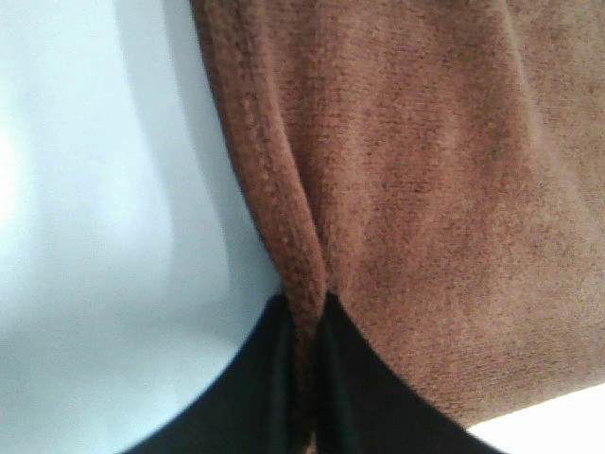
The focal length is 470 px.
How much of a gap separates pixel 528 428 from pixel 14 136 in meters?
0.182

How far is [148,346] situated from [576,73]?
0.524 feet

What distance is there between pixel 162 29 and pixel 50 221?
46 millimetres

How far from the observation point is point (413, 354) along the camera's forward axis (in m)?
0.134

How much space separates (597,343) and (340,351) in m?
0.132

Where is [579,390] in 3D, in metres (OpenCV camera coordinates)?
(0.101, 0.066, 0.170)

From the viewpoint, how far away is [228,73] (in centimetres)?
10.4

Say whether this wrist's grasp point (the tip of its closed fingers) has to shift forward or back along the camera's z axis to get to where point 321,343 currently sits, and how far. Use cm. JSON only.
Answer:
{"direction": "back", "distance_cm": 2.1}

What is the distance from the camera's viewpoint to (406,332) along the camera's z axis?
0.434ft

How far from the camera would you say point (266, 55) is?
0.357ft

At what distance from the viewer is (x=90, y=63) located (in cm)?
9.4

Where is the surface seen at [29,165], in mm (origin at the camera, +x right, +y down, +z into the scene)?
(-54, -8, 93)

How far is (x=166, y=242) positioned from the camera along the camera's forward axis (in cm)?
10.7

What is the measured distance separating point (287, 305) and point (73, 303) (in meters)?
0.047

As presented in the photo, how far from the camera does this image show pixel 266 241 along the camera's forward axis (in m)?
0.109

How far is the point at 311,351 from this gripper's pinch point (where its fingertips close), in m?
0.018

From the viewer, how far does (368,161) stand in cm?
12.6

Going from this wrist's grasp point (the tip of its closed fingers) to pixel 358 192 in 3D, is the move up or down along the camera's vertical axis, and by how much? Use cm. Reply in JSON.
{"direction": "up", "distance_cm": 3.5}

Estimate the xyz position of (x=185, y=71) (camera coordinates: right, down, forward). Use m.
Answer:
(-0.025, -0.029, 0.101)

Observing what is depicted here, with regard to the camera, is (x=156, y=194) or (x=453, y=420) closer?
(x=453, y=420)

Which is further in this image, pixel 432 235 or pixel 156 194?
pixel 432 235

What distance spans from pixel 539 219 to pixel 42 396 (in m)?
0.149

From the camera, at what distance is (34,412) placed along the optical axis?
10.2 cm

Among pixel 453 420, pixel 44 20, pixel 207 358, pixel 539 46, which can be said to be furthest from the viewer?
pixel 539 46

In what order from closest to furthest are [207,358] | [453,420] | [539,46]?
[453,420] < [207,358] < [539,46]

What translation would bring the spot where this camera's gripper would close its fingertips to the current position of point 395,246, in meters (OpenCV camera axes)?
(0.026, -0.021, 0.009)

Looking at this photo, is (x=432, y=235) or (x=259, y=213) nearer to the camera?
(x=259, y=213)
